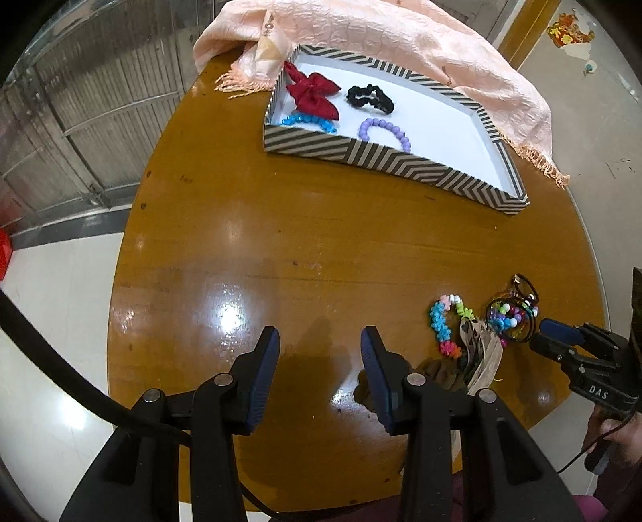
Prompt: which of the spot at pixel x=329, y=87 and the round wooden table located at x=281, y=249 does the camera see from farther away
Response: The spot at pixel x=329, y=87

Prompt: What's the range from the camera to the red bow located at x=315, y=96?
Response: Roughly 23 centimeters

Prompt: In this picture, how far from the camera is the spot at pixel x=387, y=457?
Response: Roughly 15 centimeters

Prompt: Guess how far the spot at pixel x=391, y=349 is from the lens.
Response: Roughly 18 centimeters

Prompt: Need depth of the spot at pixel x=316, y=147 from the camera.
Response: Roughly 20 centimeters

